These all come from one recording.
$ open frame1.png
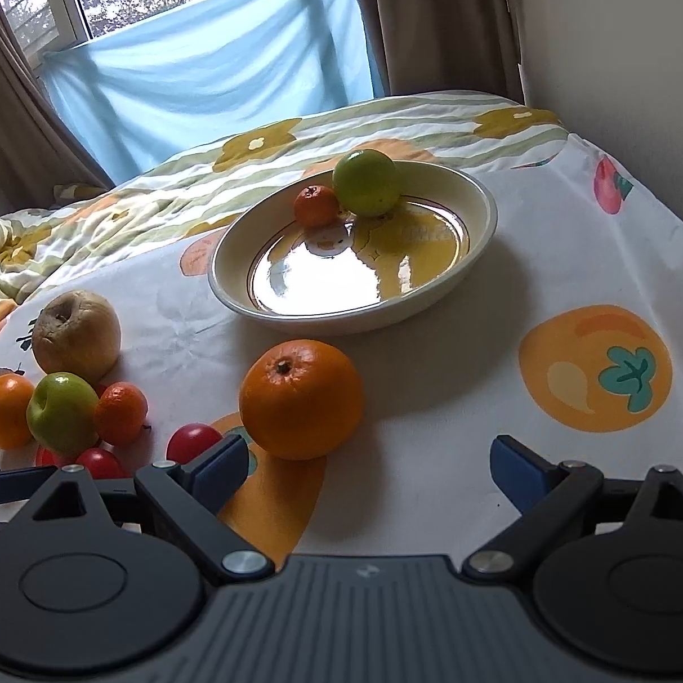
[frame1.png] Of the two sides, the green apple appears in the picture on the left.
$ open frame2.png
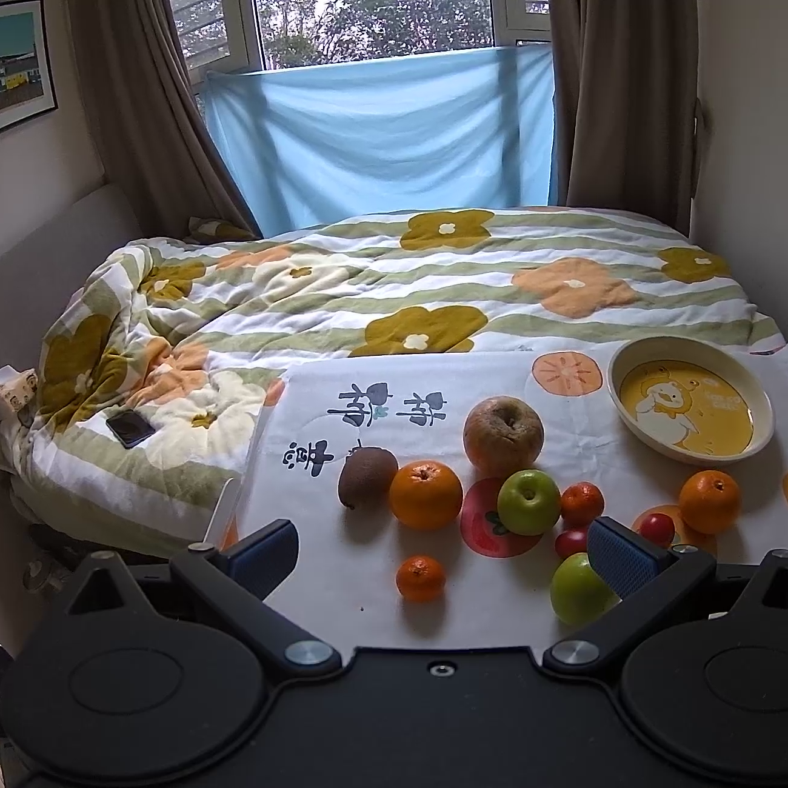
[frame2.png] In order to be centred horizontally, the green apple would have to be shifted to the left.
